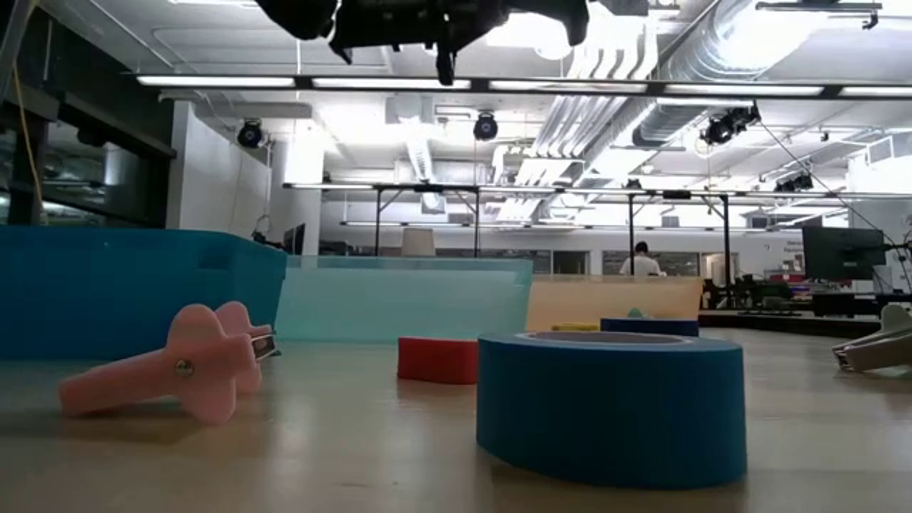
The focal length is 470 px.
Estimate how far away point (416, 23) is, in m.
0.562
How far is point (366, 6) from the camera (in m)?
0.565
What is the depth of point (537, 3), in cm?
53.4
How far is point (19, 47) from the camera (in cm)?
43.0
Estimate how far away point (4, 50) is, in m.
0.404
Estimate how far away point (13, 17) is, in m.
0.406
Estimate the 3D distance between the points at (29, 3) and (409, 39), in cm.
37.1
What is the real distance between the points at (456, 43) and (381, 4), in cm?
10.1
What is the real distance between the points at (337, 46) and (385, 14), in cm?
7.2
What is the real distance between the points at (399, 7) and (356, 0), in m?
0.057
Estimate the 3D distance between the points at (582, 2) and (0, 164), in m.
0.615
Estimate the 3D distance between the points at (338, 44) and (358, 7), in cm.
5.0
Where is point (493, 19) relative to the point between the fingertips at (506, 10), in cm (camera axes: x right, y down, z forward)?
-1.5, 0.9, 0.3
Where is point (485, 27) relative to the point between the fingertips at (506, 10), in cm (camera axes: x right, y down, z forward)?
-2.6, 1.9, 0.4
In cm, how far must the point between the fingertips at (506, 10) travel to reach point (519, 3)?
3.5
